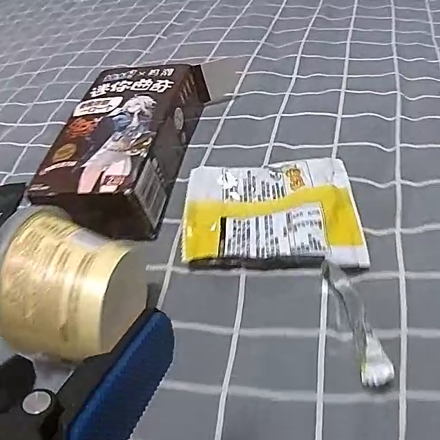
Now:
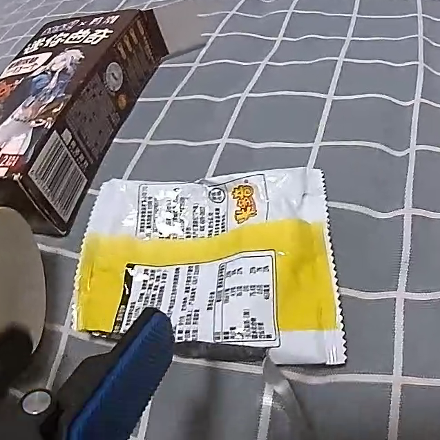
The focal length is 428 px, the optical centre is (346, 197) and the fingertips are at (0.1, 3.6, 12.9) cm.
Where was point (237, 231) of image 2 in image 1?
[293, 195]
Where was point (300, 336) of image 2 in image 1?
[342, 249]
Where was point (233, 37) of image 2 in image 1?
[259, 75]
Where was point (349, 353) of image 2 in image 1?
[371, 261]
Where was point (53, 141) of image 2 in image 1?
[148, 166]
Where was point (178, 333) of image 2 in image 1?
[265, 251]
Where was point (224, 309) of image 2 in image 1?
[295, 234]
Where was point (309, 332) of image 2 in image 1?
[347, 247]
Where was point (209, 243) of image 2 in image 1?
[275, 202]
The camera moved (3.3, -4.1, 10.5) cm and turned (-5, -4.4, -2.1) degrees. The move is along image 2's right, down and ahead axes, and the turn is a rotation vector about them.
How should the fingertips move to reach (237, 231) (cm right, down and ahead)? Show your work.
Same point in image 1: (293, 195)
Lens distortion: small
With the camera's turn undone = (293, 195) rotated by (5, 4.4, 2.1) degrees = (327, 156)
Parallax in x = 327 - 237 = 90 px
Pixels from centre = 327 - 346 = -19 px
Depth = (focal length * move right - pixels from centre * move ahead) / parallax = (428 * 3.3 - (-19) * 10.5) / 90 = (1412.4 - (-199.5)) / 90 = 1611.9 / 90 = 17.9 cm
Right of the camera: about -4.7 cm
Down from the camera: about 1.5 cm
From the fingertips = (right, down, depth) - fingertips = (-4.7, 1.5, 17.9) - (0.1, 3.6, 12.9) = (-4.8, -2.1, 5.0) cm
Between the fingers? no
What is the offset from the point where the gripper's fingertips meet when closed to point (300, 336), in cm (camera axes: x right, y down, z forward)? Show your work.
Same point in image 1: (342, 249)
Lens distortion: small
With the camera's turn undone = (342, 249) rotated by (5, 4.4, 2.1) degrees = (374, 212)
Parallax in y = 212 - 336 = -124 px
Pixels from centre = 212 - 197 = 15 px
Depth = (focal length * move down - pixels from centre * move ahead) / parallax = (428 * (-4.1) - 15 * 10.5) / (-124) = (-1754.8 - 157.5) / (-124) = -1912.3 / (-124) = 15.4 cm
Right of the camera: about -1.8 cm
Down from the camera: about 5.2 cm
From the fingertips = (right, down, depth) - fingertips = (-1.8, 5.2, 15.4) - (0.1, 3.6, 12.9) = (-1.9, 1.6, 2.5) cm
Between the fingers? no
